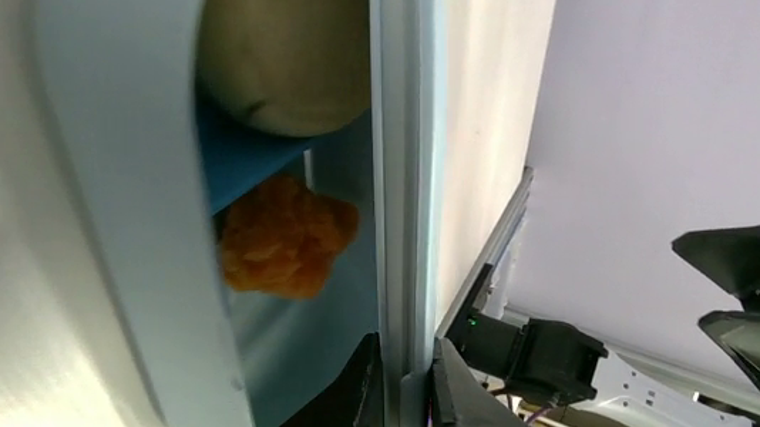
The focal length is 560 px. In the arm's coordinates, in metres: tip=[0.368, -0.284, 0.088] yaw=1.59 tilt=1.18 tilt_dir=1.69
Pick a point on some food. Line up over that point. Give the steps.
Food: pixel (283, 232)
Where the gripper would land: (257, 292)
Gap right in the image ≈ 0.012 m
Gap up in the image ≈ 0.014 m
Image right, in the arm's axes = (cos(yaw), sin(yaw)) = (cos(1.59), sin(1.59)) = (-0.019, 1.000)
Image up, in the arm's axes = (-sin(yaw), cos(yaw)) = (-1.000, -0.019)
Move = gap right × image right + gap up × image up = 0.012 × (-0.019, 1.000) + 0.014 × (-1.000, -0.019) = (-0.014, 0.012) m
Target = tip + move = (0.368, -0.284) + (-0.014, 0.012) = (0.354, -0.272) m
Length of the move = √((-0.014)² + 0.012²) = 0.018 m
Lined up before moving (within 0.02 m)? 0.018 < 0.02, so yes
